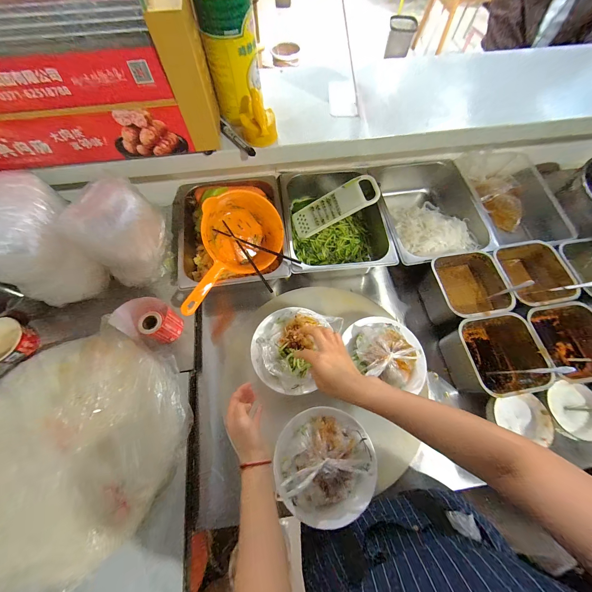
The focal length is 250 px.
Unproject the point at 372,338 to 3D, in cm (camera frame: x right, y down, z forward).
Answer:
(15.9, 8.9, 52.8)

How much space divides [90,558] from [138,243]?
1.824ft

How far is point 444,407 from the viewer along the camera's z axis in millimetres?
353

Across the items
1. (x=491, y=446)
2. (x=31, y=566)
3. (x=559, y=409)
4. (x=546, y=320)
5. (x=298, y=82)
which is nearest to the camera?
(x=491, y=446)

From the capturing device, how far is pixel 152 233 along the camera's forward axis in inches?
21.98

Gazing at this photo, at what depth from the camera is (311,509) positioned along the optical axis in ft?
1.44

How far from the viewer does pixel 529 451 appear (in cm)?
28.9

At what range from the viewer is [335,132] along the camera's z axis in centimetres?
57.9

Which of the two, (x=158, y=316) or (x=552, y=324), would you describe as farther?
(x=552, y=324)

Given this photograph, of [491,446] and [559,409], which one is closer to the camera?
[491,446]

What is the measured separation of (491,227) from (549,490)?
1.984 feet

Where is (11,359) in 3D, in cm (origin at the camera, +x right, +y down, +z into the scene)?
(-61.7, 13.7, 55.2)

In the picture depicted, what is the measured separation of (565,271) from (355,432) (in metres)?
0.63

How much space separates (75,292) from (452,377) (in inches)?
35.81

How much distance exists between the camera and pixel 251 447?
0.38 metres

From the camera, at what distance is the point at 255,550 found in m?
0.32

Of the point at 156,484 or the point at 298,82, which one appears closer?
the point at 156,484

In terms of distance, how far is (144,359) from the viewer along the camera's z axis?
0.53 meters

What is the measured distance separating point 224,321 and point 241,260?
0.21 m

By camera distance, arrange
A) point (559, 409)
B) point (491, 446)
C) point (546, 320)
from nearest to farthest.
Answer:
point (491, 446) < point (559, 409) < point (546, 320)

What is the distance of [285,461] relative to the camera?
466mm

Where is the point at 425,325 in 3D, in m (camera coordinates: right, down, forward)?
(0.334, 0.076, 0.658)

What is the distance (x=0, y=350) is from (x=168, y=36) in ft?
2.45
